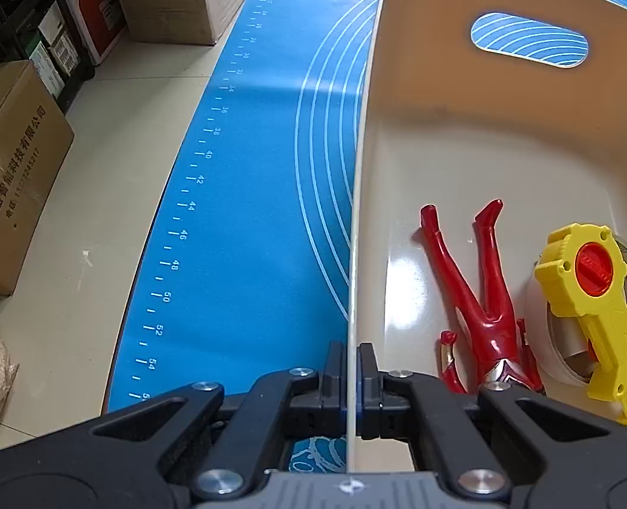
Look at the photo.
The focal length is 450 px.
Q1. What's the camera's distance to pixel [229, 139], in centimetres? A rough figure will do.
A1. Pixel [229, 139] sits about 29 centimetres away.

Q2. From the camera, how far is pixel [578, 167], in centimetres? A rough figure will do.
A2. Its depth is about 27 centimetres.

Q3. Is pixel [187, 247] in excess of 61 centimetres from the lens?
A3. No

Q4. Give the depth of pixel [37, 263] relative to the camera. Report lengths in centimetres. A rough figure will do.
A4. Approximately 74 centimetres.

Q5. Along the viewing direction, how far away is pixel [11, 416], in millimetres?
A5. Depth: 629 millimetres.

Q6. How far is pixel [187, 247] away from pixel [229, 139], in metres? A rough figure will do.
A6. Straight line: 0.08 metres.

